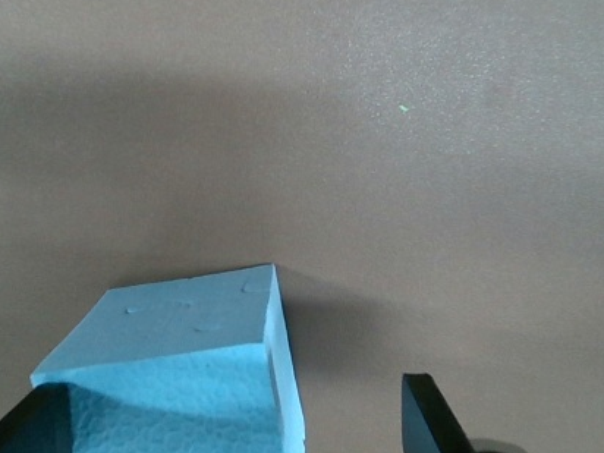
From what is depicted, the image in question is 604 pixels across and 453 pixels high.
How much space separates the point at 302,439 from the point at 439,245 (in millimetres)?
81

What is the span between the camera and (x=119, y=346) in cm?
15.0

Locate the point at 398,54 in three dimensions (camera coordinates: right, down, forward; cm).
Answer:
(3.1, -5.6, 18.2)

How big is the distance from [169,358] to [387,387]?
0.316ft

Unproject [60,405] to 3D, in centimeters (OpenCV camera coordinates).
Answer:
(-6.0, 4.5, 14.2)

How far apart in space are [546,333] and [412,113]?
0.092 m

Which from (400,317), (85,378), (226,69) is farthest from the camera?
(400,317)

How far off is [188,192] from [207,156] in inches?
0.55

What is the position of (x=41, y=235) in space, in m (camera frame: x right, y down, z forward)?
(-0.089, 0.003, 0.190)

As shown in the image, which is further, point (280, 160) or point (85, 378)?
point (280, 160)

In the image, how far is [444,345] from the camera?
20.6cm

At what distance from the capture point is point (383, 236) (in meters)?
0.196

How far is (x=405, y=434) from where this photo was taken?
15.2 cm

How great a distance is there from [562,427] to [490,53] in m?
0.137

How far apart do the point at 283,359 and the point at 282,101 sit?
0.082 meters

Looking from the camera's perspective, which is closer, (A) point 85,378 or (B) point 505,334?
(A) point 85,378

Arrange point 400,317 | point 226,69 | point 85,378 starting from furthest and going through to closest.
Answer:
point 400,317, point 226,69, point 85,378

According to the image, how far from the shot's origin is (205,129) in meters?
0.185

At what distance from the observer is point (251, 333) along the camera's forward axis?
0.481 ft

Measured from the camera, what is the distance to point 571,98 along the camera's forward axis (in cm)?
18.9

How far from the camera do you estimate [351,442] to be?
213 mm

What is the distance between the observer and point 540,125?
0.624 feet

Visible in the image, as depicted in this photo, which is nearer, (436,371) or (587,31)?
(587,31)
